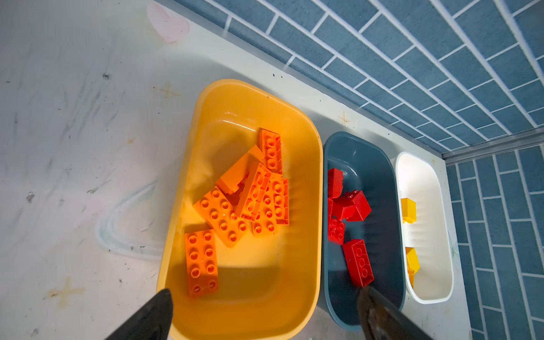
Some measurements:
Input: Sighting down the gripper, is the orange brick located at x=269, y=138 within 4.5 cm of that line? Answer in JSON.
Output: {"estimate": true}
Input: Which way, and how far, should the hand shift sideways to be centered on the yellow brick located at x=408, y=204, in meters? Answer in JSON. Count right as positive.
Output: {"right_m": 0.298}
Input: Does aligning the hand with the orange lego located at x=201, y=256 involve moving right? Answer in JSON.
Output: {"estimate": false}
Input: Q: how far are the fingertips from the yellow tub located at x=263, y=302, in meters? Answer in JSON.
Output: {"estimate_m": 0.168}
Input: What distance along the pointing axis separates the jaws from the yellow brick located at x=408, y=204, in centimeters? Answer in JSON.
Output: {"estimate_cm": 26.6}
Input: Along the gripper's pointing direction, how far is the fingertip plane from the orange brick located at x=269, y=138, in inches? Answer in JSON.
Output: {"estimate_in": 8.4}
